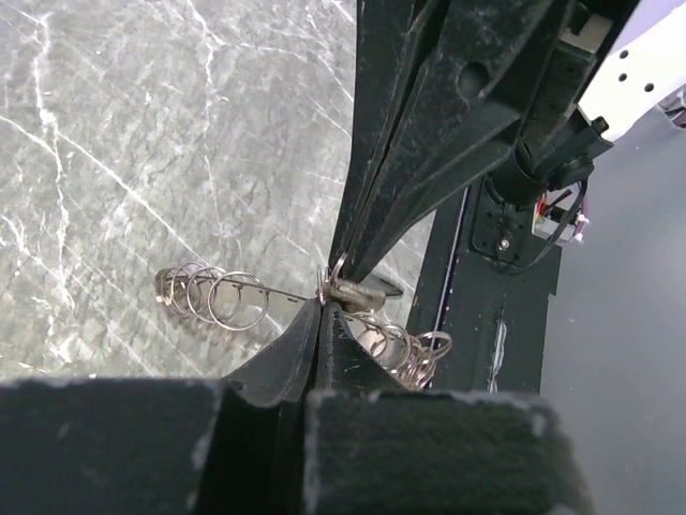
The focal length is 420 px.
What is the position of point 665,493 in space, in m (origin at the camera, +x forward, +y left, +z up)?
(0.418, -0.324, -0.233)

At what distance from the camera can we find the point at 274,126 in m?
0.491

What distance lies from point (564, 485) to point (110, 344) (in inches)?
16.26

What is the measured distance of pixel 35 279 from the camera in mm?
380

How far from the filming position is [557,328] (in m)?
0.462

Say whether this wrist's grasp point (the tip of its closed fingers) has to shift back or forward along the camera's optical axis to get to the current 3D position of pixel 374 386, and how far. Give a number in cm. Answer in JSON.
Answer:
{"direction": "back", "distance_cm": 7.2}

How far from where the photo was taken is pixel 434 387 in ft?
1.356

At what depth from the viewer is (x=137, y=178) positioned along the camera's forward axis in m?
0.435

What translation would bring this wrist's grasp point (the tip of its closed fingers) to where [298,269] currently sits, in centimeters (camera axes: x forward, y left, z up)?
(28.3, 3.8, 0.8)

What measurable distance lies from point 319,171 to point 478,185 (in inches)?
7.66

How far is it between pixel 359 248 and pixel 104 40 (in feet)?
1.705

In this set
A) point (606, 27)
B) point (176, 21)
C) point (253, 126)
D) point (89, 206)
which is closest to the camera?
point (606, 27)

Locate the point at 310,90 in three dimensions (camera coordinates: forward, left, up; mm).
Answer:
(521, 39, 211)

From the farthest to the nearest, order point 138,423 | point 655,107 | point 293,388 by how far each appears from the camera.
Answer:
point 655,107 → point 293,388 → point 138,423

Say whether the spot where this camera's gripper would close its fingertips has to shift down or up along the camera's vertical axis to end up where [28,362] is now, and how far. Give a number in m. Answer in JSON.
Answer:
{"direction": "down", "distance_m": 0.069}

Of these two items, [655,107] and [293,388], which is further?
[655,107]

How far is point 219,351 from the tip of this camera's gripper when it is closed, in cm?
27.0

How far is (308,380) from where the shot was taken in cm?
8.2

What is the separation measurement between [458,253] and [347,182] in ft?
1.204

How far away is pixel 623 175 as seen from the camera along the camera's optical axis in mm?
569

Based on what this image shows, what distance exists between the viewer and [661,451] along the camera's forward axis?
0.433 meters

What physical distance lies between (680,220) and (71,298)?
731mm

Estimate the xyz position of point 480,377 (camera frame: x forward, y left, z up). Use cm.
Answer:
(42.5, -14.1, -11.9)

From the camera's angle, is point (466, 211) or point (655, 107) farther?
point (655, 107)

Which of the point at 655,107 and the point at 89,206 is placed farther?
the point at 655,107

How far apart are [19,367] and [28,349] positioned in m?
0.016

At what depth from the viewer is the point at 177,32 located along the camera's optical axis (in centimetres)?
51.5
